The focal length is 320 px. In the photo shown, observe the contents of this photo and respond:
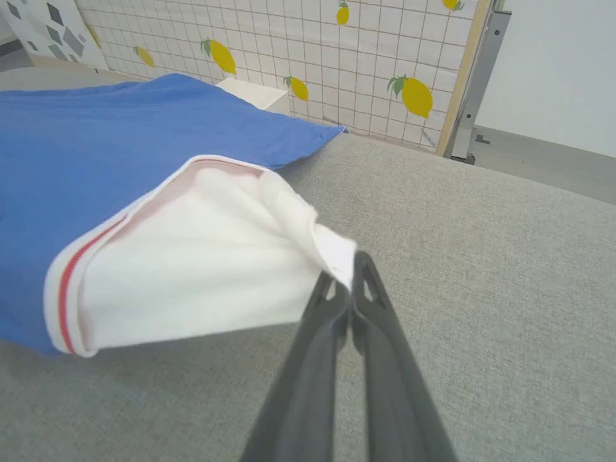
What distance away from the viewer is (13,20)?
50.55 inches

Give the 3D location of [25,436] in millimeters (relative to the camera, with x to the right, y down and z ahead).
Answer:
(-152, 110, 174)

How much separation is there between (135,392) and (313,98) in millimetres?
872

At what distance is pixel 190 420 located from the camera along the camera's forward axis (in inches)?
6.73

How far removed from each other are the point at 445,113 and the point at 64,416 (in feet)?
2.732

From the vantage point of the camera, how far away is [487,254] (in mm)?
231

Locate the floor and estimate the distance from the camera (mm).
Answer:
(600, 174), 811 mm

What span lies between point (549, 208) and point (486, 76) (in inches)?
25.84

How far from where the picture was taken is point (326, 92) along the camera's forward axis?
2.856 ft

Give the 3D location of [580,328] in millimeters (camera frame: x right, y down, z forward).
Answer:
(176, 64, 185)

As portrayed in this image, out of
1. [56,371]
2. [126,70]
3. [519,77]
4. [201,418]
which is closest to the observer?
[201,418]

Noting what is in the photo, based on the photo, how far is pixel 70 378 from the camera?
0.192 m

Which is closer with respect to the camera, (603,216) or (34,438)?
(34,438)

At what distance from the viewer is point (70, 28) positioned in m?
1.177

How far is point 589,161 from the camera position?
80.6 cm

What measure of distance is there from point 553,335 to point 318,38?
81.6 cm

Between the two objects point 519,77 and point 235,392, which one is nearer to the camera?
point 235,392

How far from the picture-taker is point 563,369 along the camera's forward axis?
170 millimetres
